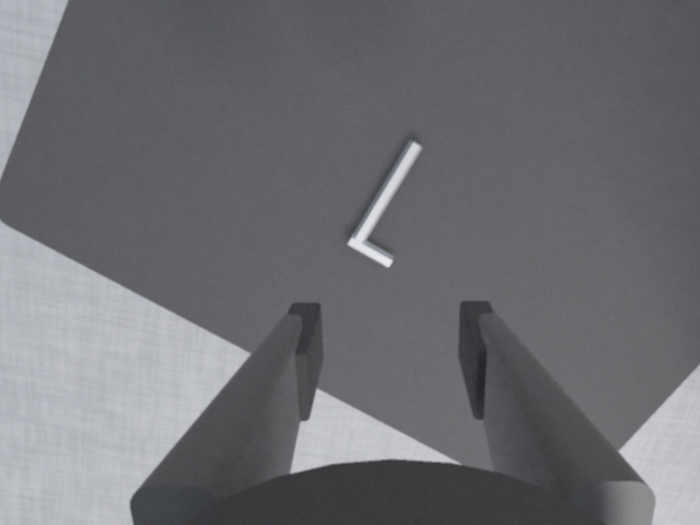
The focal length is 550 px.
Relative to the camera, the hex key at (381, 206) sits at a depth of 236 millimetres.
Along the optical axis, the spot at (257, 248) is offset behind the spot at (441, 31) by 37 millimetres.
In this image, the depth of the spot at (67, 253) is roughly 260 millimetres.
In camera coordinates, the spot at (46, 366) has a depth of 283 millimetres.
